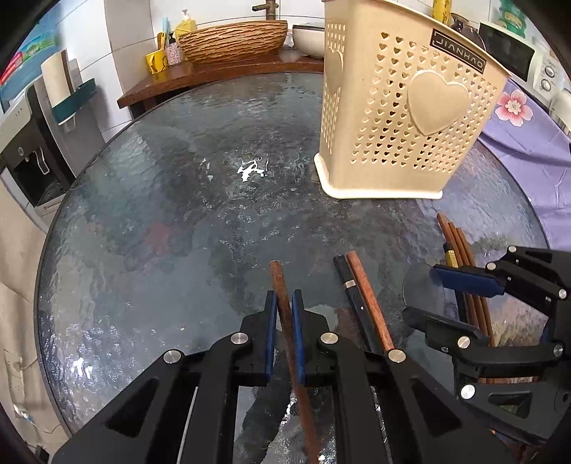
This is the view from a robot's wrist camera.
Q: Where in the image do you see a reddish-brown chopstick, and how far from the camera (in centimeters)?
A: column 277, row 275, 13 cm
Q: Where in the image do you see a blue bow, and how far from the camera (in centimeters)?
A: I can't tell, because I don't see any blue bow.
